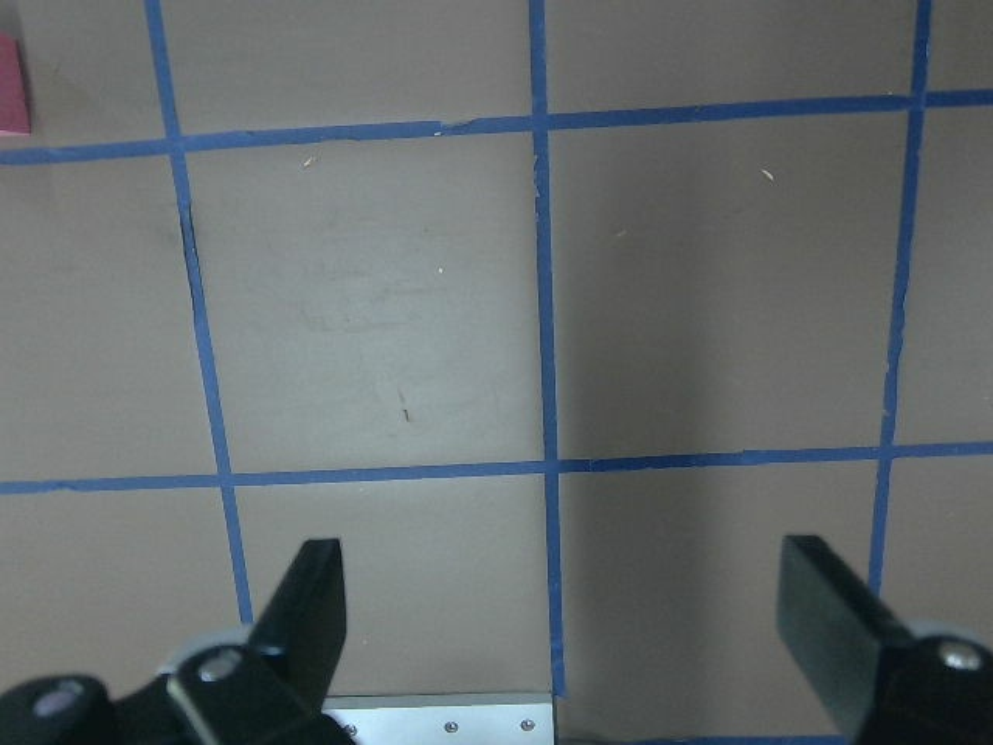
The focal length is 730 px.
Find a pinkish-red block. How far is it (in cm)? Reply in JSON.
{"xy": [16, 123], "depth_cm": 46.3}
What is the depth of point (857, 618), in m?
0.110
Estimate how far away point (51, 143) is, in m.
0.477
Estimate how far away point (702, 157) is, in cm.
47.1
